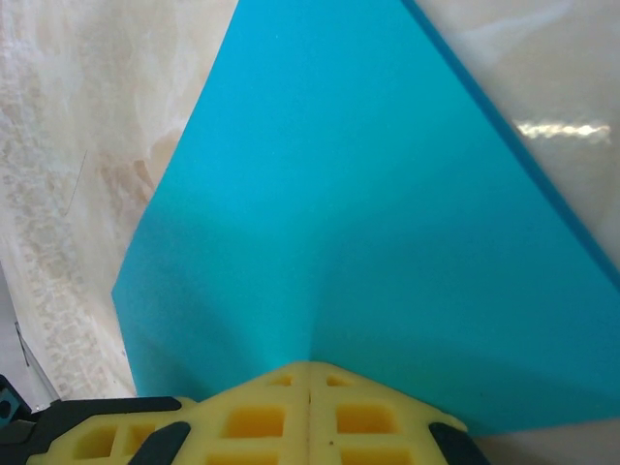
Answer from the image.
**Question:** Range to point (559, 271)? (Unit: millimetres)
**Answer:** 51 mm.

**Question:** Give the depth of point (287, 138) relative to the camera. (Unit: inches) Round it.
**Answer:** 3 in.

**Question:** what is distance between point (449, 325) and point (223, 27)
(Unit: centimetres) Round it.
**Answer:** 8 cm.

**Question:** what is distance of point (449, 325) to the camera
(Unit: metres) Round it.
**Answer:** 0.06 m.

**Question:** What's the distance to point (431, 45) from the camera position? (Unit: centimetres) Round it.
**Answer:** 5 cm.

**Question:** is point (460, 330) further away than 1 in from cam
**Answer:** Yes.

